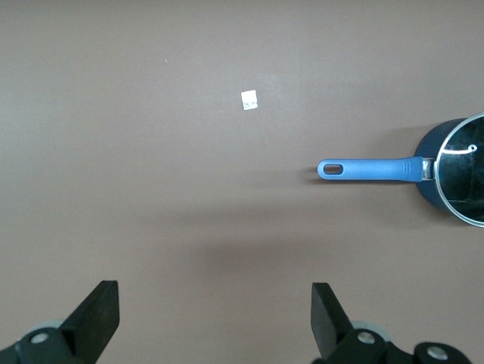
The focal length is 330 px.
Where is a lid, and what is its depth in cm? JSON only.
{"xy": [469, 165], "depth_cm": 48.1}
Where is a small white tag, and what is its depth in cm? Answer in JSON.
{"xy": [248, 95], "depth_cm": 56.1}
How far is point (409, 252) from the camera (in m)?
0.56
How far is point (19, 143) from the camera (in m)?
0.59
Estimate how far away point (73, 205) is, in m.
0.59
